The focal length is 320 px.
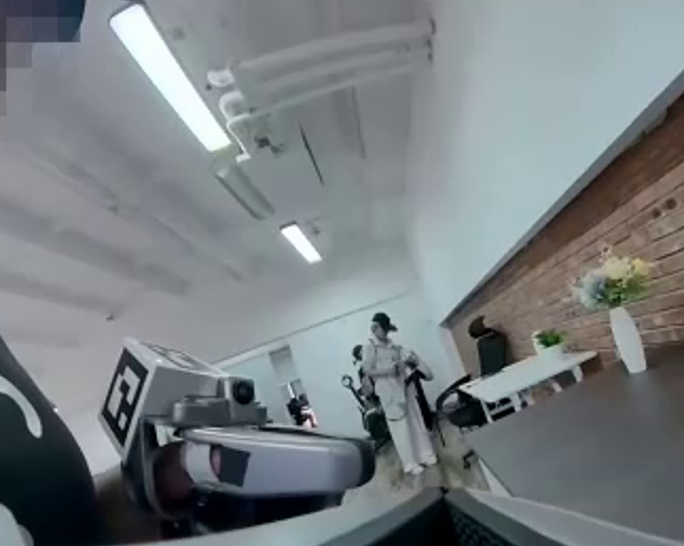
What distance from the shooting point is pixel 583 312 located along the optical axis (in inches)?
48.21

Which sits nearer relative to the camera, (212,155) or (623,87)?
(623,87)

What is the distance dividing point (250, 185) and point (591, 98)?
2604 mm

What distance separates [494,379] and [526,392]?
322 millimetres

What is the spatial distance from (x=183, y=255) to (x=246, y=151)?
268.0 centimetres

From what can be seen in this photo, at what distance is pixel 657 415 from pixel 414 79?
2.647 m

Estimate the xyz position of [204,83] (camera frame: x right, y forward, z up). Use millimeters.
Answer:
(-858, 1894, 1121)

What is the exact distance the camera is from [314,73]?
1907 millimetres

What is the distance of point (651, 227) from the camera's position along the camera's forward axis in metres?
0.722

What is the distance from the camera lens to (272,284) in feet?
18.123

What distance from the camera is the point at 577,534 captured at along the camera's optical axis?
1.83 inches

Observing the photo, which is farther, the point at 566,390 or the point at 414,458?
the point at 414,458

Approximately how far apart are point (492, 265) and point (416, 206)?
195.0cm

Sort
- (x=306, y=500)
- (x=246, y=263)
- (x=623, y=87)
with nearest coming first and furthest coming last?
1. (x=306, y=500)
2. (x=623, y=87)
3. (x=246, y=263)

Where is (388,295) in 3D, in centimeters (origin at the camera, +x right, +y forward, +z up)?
(72.8, 514.7, -34.6)

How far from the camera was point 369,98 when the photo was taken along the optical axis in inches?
102.19

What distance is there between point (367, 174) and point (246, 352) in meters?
3.393

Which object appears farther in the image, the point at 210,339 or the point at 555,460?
the point at 210,339

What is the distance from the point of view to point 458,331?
413.1 centimetres

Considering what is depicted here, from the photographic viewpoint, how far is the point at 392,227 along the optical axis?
202.04 inches

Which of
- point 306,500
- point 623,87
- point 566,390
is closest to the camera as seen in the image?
point 306,500

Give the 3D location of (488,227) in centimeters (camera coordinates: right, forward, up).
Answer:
(86.7, 183.9, 30.6)

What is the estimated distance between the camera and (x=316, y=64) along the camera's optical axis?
6.114 ft
